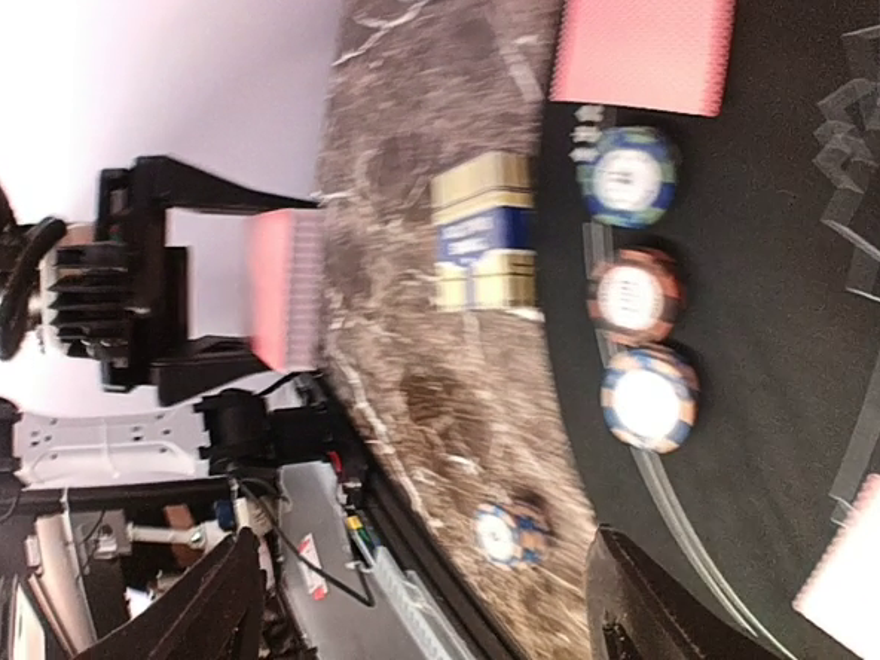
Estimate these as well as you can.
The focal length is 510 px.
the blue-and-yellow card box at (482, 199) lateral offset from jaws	Right by 3 cm
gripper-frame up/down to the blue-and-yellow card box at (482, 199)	Up by 2 cm
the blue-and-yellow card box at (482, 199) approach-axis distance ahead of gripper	22 cm
